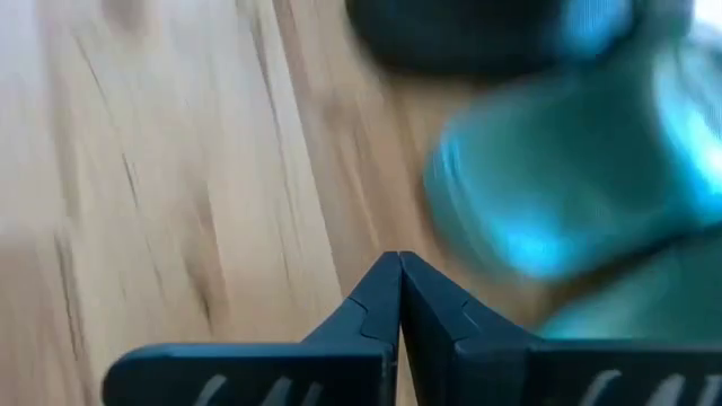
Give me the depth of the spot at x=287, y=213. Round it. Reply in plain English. The image puts the spot at x=287, y=213 at a depth of 6 in.
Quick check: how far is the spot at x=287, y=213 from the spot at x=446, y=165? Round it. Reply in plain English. In the real scene, the spot at x=287, y=213 and the spot at x=446, y=165 are separated by 3 in, point to point.
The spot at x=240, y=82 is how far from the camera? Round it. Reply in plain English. The distance from the camera to the spot at x=240, y=82 is 7 in.
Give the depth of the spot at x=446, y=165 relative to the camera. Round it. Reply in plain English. The spot at x=446, y=165 sits 7 in from the camera.
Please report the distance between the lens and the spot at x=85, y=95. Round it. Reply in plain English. The depth of the spot at x=85, y=95 is 6 in.
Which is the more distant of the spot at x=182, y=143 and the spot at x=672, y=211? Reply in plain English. Of the spot at x=182, y=143 and the spot at x=672, y=211, the one farther from the camera is the spot at x=672, y=211.
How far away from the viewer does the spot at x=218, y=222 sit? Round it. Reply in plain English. Along the camera's viewing axis, the spot at x=218, y=222 is 6 in out.
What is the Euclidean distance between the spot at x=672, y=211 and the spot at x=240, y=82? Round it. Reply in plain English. Going straight from the spot at x=672, y=211 to the spot at x=240, y=82 covers 9 in.
